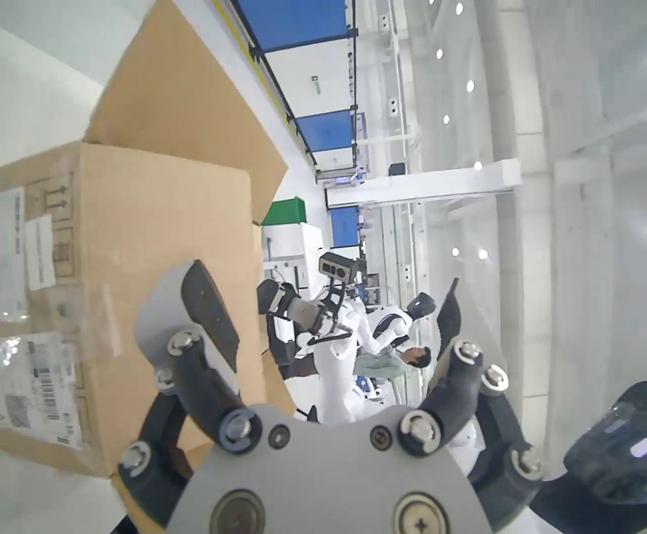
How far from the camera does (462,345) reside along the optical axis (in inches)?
3.01

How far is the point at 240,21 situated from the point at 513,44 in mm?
4413

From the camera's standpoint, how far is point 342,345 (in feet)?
1.69

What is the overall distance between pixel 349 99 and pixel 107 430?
13.481ft

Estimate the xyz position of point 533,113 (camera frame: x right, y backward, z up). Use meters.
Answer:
(3.421, -3.787, 2.604)

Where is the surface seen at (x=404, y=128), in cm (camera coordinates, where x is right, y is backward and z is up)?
(173.8, -560.3, 327.2)

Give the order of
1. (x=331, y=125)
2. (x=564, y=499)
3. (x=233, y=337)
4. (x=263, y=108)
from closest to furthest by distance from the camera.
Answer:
(x=233, y=337) → (x=564, y=499) → (x=263, y=108) → (x=331, y=125)

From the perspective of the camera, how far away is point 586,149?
3190mm

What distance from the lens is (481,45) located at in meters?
4.11

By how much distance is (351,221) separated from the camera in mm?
6670

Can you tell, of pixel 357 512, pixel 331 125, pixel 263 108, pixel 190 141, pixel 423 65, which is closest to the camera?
pixel 357 512

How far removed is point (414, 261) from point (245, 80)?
5.41m

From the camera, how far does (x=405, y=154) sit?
5.86 meters

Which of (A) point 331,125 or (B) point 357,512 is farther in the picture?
(A) point 331,125

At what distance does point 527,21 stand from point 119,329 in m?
6.32

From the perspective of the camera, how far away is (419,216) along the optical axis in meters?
6.34

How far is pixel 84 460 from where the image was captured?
0.475ft

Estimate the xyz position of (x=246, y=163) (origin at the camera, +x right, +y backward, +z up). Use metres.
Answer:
(-0.112, -0.322, 0.140)

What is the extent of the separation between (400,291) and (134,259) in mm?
6681

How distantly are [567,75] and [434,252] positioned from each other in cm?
413.7

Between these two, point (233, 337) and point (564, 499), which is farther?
point (564, 499)

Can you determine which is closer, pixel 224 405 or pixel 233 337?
pixel 224 405

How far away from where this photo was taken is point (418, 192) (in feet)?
18.01
